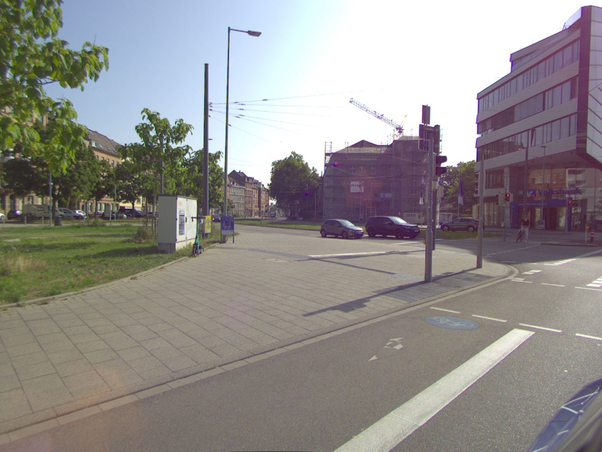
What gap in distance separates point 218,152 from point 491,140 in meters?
45.7

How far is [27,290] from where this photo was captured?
5.65 meters

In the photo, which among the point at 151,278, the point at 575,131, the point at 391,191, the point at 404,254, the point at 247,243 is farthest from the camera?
the point at 391,191

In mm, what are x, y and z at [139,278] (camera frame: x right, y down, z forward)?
(-3295, 1032, 7396)

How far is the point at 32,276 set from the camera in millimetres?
6978

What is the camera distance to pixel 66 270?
7.73m

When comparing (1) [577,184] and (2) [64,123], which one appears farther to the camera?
(1) [577,184]

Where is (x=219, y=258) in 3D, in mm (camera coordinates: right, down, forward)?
(-2497, 942, 11272)

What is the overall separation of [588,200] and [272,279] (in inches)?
2278

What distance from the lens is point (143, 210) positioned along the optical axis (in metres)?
16.3

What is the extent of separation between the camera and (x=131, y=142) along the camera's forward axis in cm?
1618

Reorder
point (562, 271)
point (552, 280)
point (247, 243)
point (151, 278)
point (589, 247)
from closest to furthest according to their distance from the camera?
1. point (151, 278)
2. point (552, 280)
3. point (562, 271)
4. point (247, 243)
5. point (589, 247)

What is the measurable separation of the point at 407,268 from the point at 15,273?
9.76 m

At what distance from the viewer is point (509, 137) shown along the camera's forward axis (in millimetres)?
53032

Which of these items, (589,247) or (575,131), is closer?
(589,247)

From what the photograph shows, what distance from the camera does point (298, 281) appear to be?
8.31 m

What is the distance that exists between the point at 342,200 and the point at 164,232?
60.4 meters

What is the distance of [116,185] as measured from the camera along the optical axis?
175 feet

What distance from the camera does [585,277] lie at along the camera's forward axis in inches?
428

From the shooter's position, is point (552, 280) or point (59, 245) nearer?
point (552, 280)

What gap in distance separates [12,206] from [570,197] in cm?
7814

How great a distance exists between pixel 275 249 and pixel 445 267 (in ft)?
20.2

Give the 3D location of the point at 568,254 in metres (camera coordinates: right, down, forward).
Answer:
(11.79, 1.19, 17.49)
